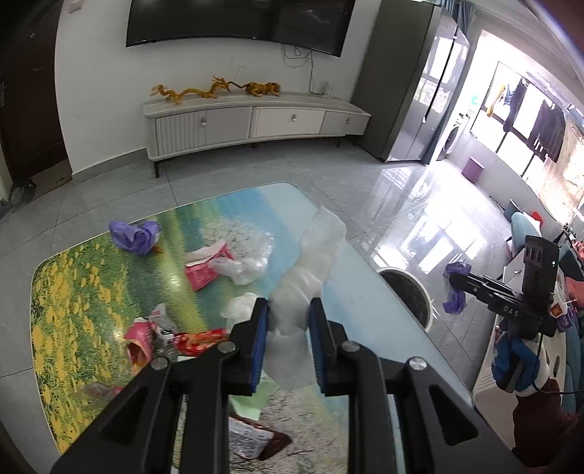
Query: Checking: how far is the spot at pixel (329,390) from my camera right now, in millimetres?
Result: 69mm.
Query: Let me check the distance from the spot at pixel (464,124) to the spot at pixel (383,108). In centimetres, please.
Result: Somewhere around 224.9cm.
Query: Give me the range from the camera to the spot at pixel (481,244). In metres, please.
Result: Close to 1.462m.
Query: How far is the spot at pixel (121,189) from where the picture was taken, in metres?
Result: It's about 1.010m away.
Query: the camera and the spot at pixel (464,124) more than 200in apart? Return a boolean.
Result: false
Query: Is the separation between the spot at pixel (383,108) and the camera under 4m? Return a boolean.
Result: true
